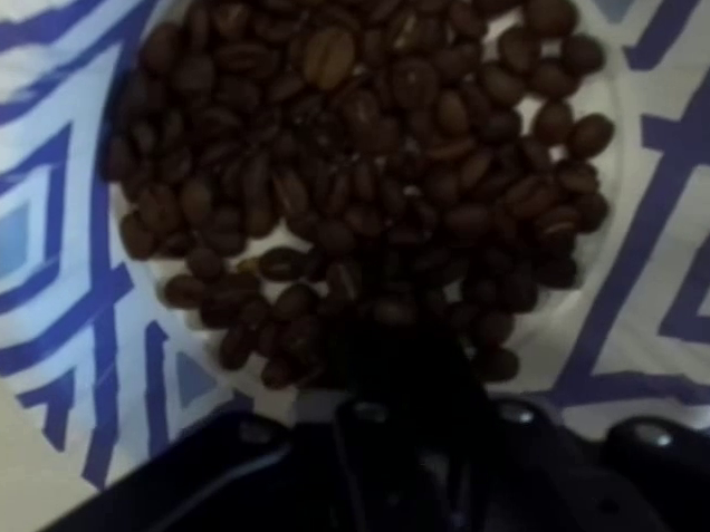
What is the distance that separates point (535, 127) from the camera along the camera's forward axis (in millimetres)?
168

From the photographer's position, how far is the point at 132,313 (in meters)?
0.161

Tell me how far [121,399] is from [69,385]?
13 millimetres

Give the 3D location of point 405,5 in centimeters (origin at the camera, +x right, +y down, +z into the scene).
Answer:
(0.8, -4.6, 14.9)

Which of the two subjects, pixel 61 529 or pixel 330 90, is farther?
pixel 330 90

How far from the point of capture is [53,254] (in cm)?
13.8

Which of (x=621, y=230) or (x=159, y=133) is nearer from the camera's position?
(x=159, y=133)

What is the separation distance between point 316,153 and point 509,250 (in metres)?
0.047

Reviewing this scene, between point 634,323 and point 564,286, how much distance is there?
0.016 meters

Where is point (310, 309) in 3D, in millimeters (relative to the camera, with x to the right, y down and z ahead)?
(-10, 9, 175)

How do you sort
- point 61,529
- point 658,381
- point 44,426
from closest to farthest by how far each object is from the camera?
point 61,529, point 44,426, point 658,381

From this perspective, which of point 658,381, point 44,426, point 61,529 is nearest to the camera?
point 61,529

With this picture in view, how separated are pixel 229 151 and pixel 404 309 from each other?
0.050 m

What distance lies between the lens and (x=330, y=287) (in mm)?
171

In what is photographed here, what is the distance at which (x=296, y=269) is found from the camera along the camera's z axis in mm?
172

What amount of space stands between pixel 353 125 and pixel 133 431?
0.072 meters

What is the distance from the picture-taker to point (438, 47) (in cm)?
15.5

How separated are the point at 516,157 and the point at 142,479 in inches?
3.93

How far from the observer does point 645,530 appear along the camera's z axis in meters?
0.097

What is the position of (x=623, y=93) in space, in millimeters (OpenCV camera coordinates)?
(50, -33, 167)

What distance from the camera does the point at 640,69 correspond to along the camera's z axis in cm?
16.2

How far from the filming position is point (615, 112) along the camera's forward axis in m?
0.169

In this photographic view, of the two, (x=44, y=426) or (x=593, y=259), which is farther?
(x=593, y=259)
